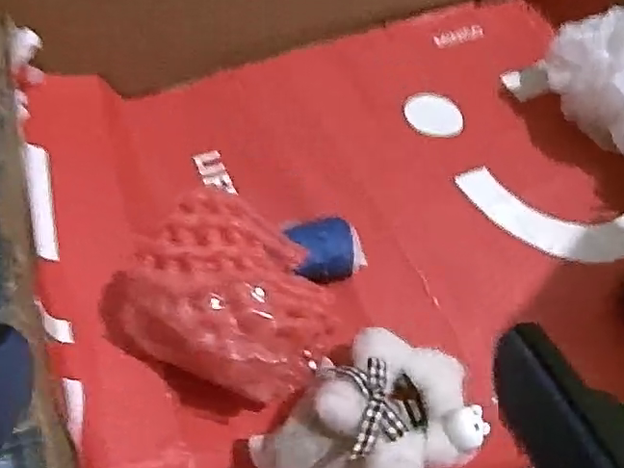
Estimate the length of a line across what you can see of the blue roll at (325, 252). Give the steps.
Physical span ≈ 2.6 cm
Edge pixels: (316, 219), (334, 280)
Span in the image = √((334 - 316)² + (280 - 219)²) = 64 px
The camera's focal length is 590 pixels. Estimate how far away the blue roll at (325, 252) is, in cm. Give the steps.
Distance = focal length × physical span / span in the image = 590 × 2.6 / 64 = 24.0 cm
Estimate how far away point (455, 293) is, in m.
0.234
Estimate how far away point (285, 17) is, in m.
0.323
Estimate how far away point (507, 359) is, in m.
0.104
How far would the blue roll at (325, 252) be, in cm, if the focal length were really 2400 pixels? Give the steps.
Distance = focal length × physical span / span in the image = 2400 × 2.6 / 64 = 97.5 cm
